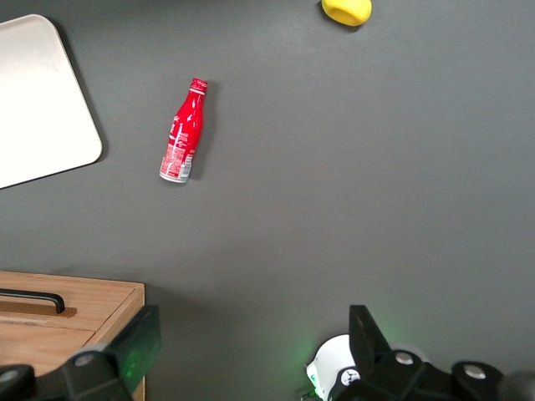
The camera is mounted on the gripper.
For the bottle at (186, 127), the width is 53 mm.
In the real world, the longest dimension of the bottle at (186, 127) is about 188 mm.
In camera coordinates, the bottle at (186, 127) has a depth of 571 mm.
